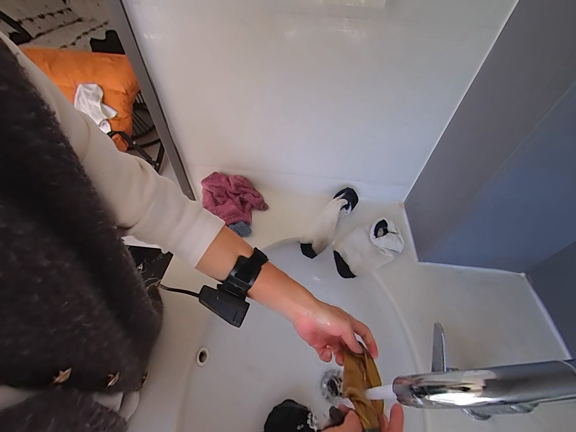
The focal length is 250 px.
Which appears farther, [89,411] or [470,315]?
[470,315]

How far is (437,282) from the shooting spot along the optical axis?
49.0cm

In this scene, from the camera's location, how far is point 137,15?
382 mm

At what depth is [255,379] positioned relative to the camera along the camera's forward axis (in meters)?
0.44

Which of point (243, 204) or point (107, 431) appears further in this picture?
point (243, 204)

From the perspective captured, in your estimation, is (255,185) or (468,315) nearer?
(468,315)

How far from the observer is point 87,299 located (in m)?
0.21

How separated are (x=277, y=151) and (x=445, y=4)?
356mm

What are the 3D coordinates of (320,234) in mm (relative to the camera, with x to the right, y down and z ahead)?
(70, 40, 531)

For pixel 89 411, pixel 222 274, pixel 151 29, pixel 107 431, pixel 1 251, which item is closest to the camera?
pixel 1 251

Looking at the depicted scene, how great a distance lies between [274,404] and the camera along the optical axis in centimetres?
44.6

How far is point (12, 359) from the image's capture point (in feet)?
0.50

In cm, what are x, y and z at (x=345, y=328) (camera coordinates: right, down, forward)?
(8.2, 16.0, 35.1)

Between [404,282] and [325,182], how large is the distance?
0.27 meters

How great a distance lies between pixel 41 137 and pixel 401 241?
539 millimetres

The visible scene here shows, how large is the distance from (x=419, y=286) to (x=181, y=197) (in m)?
0.46

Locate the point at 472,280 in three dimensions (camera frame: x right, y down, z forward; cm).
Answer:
(36.4, 12.6, 48.7)

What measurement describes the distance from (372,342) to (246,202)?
1.237 feet

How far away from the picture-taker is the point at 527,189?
18.00 inches

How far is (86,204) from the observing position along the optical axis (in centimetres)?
20.6

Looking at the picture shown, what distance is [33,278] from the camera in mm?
164

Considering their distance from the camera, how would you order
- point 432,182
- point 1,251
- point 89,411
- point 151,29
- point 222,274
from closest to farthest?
point 1,251, point 89,411, point 222,274, point 151,29, point 432,182

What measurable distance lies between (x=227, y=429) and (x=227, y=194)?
1.419ft
